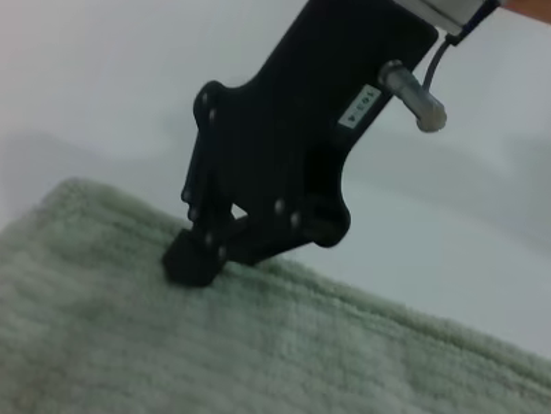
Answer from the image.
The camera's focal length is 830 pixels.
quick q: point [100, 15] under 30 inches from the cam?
yes
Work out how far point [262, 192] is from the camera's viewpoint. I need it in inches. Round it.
around 12 inches
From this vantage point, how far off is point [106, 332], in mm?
around 321 millimeters
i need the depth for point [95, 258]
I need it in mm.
around 349 millimeters
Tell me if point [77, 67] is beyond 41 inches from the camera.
no
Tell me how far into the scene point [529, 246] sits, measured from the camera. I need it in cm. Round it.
around 44 centimeters
